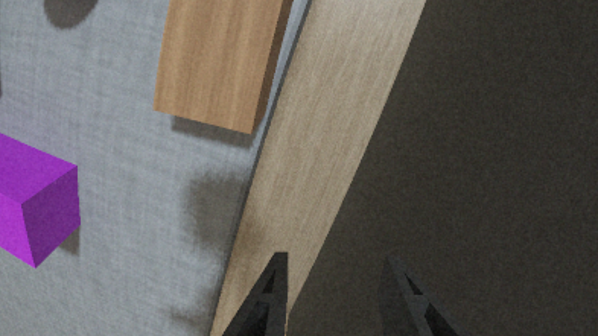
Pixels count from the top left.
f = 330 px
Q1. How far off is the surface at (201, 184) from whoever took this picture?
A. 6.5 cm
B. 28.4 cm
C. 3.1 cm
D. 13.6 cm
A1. D. 13.6 cm

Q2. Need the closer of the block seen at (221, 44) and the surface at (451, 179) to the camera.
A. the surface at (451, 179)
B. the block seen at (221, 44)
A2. B. the block seen at (221, 44)

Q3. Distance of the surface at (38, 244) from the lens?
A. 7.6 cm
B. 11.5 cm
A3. B. 11.5 cm

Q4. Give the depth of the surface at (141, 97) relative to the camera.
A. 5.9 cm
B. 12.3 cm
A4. B. 12.3 cm

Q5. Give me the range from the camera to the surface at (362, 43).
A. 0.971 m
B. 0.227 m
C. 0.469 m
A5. A. 0.971 m

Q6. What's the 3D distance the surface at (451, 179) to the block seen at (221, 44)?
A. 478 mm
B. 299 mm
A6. A. 478 mm

